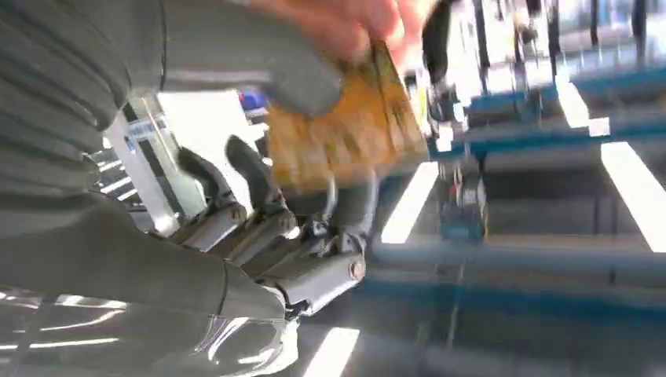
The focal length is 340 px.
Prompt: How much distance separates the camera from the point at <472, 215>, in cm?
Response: 215.2 cm.

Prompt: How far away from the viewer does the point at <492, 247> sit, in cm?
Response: 229.2 cm.

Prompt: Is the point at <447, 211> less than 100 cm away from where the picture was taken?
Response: Nope.

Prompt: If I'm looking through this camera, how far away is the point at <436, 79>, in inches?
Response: 74.6 in.

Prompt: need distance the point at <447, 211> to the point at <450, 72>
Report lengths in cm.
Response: 89.1 cm.

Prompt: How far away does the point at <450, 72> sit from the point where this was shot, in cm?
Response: 186.4 cm.

